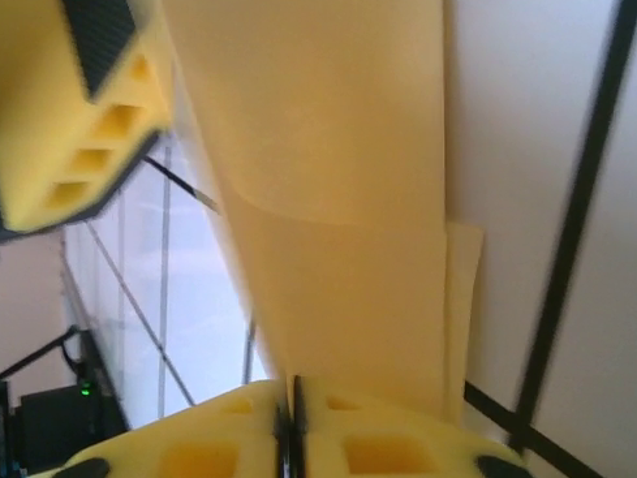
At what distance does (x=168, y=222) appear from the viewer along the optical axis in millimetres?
250

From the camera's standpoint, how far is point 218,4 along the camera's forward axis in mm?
92

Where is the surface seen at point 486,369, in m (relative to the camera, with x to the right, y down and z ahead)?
(0.030, 0.023, 0.096)

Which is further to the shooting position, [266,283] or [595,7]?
[266,283]

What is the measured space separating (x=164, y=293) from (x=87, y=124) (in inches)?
7.27

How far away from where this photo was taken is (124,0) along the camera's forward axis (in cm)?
8.0

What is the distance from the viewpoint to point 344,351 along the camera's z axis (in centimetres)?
10.0

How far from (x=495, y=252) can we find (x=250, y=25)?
0.198ft

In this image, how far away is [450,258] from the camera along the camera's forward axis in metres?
0.10

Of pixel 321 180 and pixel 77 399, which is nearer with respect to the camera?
pixel 321 180

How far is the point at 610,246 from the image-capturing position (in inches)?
2.99

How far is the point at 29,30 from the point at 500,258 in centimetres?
9.5

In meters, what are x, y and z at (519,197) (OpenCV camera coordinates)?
(0.033, -0.007, 0.087)

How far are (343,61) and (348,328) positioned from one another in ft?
0.17

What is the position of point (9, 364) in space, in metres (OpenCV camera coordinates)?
(-0.422, 0.172, 0.677)

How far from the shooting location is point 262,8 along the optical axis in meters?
0.09

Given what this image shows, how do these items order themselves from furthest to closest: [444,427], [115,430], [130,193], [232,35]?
1. [115,430]
2. [130,193]
3. [232,35]
4. [444,427]

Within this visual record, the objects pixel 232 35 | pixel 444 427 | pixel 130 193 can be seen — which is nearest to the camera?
pixel 444 427

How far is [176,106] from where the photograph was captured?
0.332ft

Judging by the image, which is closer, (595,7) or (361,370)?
(595,7)

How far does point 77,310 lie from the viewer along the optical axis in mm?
558

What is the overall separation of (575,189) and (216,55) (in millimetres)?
65

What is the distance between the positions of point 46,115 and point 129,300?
0.856ft
